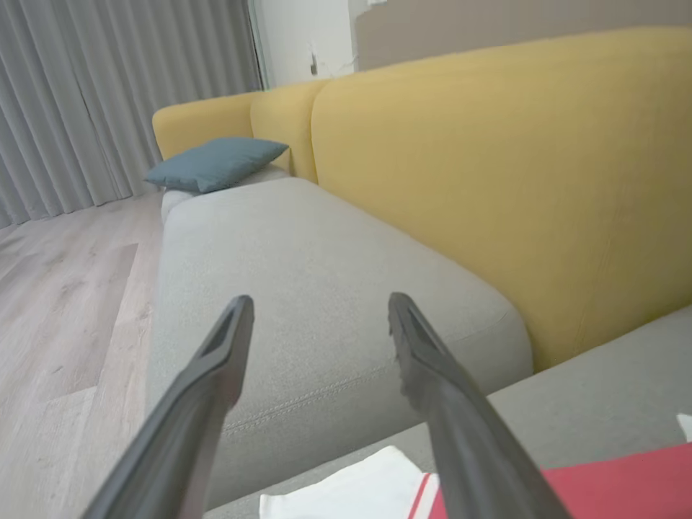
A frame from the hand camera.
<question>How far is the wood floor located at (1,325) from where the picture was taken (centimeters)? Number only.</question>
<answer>126.1</answer>
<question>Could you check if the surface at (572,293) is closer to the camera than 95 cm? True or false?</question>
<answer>True</answer>
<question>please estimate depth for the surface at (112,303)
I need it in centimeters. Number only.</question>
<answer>134.3</answer>
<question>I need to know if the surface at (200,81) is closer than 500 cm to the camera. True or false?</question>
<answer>True</answer>
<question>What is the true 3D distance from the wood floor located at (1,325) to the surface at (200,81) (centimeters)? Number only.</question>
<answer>250.0</answer>
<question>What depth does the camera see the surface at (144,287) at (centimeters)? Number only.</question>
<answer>144.4</answer>
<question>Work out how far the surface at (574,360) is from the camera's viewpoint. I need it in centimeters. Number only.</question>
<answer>41.3</answer>
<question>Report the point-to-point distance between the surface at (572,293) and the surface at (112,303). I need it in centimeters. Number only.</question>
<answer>151.7</answer>
